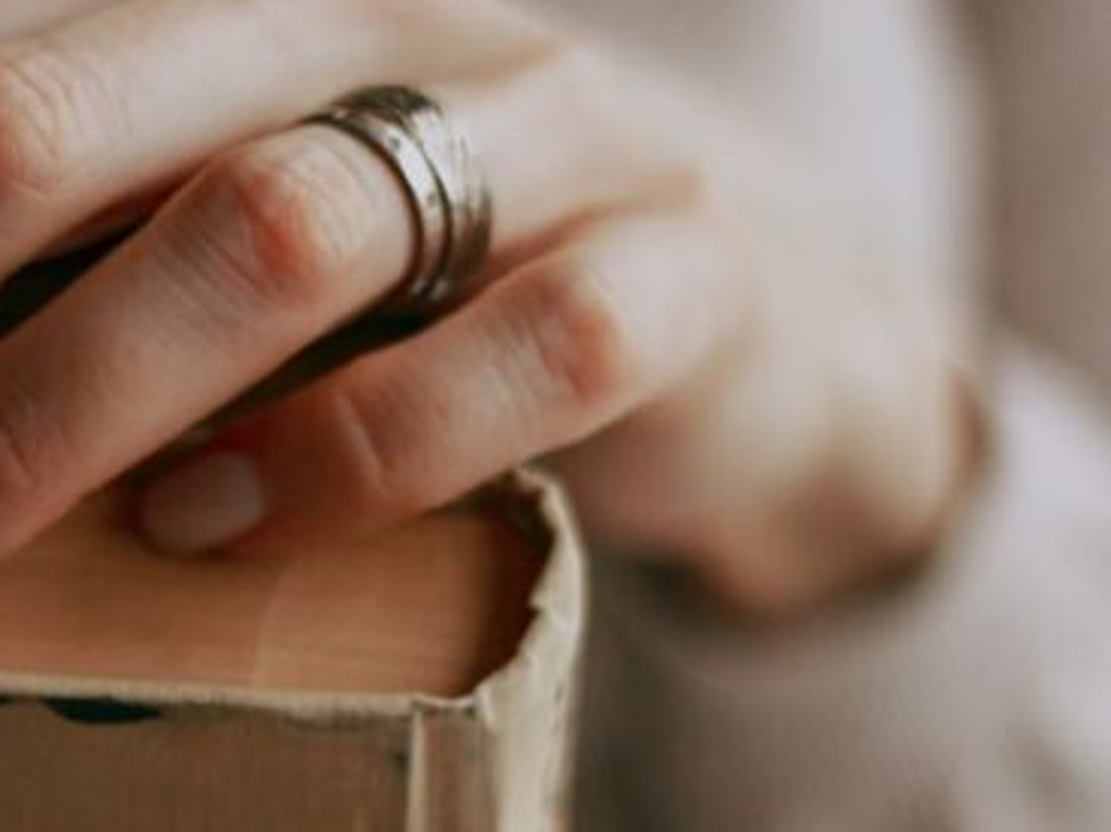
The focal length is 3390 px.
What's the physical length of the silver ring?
2.0 centimeters.
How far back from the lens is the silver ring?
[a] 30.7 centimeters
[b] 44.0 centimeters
a
